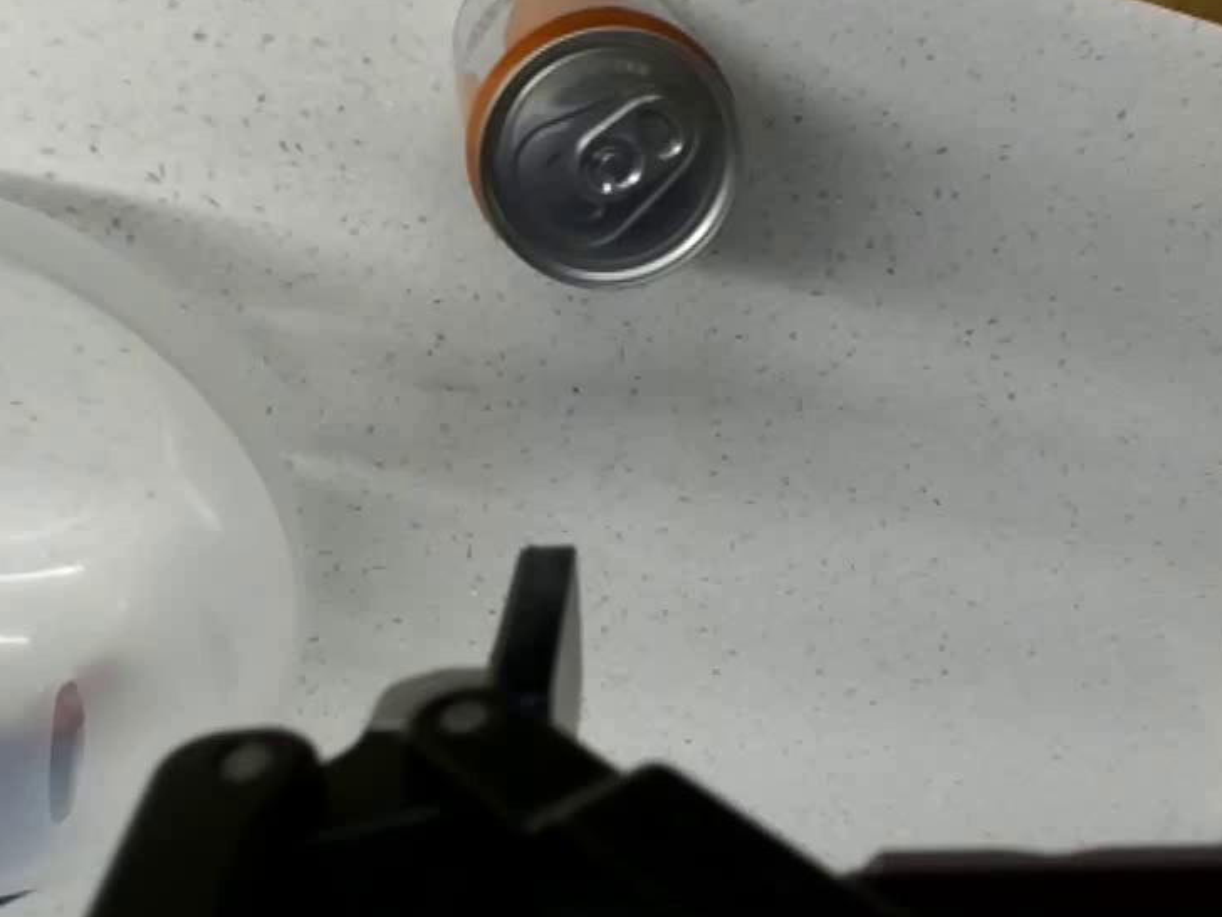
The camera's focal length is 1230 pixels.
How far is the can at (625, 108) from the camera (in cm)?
23.8
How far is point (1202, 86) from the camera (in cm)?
36.3
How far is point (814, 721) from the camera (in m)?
0.472
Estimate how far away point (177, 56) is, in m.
0.315
